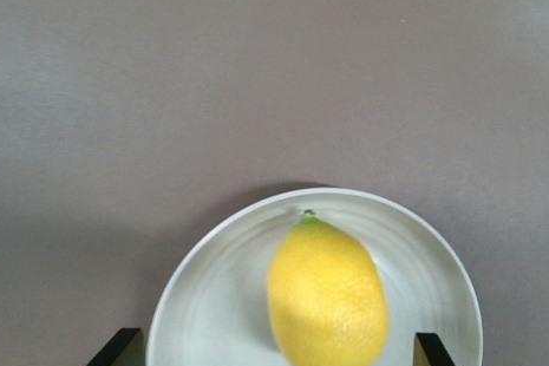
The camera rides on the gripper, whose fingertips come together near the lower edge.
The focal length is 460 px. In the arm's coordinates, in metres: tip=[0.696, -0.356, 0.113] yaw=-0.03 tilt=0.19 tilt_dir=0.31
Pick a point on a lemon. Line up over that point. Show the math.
Lemon: at (326, 302)
Where the gripper would land: (263, 296)
Error right in the image ≈ 0.028 m
Error up in the image ≈ 0.002 m
Image right, in the arm's axes = (cos(yaw), sin(yaw)) = (cos(-0.03), sin(-0.03)) = (1.000, -0.030)
Image up, in the arm's axes = (-sin(yaw), cos(yaw)) = (0.030, 1.000)
Move = error right × image right + error up × image up = 0.028 × (1.000, -0.030) + 0.002 × (0.030, 1.000) = (0.028, 0.001) m
Goal = tip + move = (0.696, -0.356) + (0.028, 0.001) = (0.724, -0.355) m
Distance to move = √(0.028² + 0.001²) = 0.028 m
Lined up already (within 0.02 m)? 0.028 ≥ 0.02, so no
